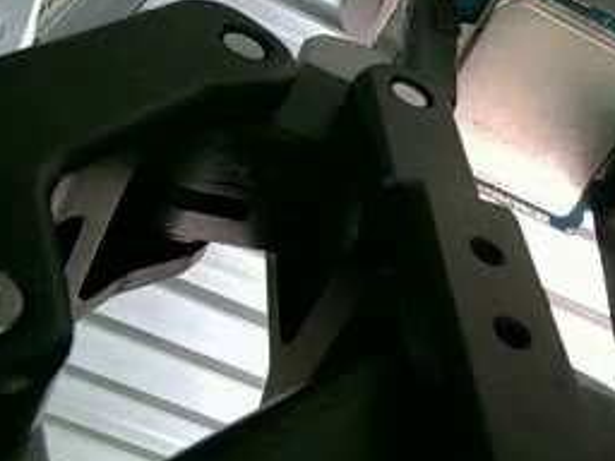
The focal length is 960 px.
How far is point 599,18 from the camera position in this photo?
0.451 ft

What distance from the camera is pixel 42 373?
0.071 meters

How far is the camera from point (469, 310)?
8.2 cm

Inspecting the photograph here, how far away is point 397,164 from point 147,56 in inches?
1.15

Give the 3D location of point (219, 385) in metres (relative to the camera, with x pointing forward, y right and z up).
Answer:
(0.502, -0.042, -0.077)

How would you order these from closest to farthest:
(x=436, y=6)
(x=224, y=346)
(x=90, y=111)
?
(x=90, y=111), (x=436, y=6), (x=224, y=346)

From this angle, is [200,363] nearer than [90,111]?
No

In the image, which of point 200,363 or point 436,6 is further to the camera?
point 200,363

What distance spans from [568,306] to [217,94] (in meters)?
0.363

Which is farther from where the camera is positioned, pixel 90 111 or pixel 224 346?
pixel 224 346

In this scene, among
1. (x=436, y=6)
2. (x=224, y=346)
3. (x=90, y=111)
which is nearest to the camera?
(x=90, y=111)

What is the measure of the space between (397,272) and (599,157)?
69mm

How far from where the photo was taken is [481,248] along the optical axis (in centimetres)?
9.2

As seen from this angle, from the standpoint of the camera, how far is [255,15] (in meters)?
0.380

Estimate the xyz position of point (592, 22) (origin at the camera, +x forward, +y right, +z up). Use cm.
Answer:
(13.6, 4.2, 3.1)

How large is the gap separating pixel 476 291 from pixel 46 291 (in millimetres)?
35

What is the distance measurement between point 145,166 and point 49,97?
1.7 centimetres

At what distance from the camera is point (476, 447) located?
7.0 cm

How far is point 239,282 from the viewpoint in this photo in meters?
0.462

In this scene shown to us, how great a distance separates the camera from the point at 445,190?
0.317ft

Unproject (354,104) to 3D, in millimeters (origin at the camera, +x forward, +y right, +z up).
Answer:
(111, 6, 15)

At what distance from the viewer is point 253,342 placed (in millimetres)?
482

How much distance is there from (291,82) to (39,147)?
34mm
